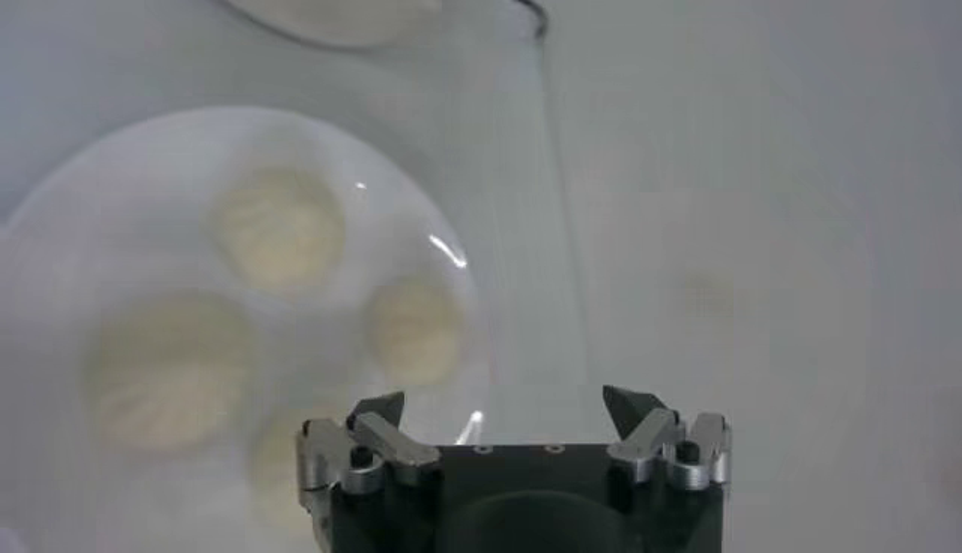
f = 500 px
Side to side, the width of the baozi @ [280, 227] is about nine centimetres.
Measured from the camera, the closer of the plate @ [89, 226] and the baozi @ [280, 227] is the plate.
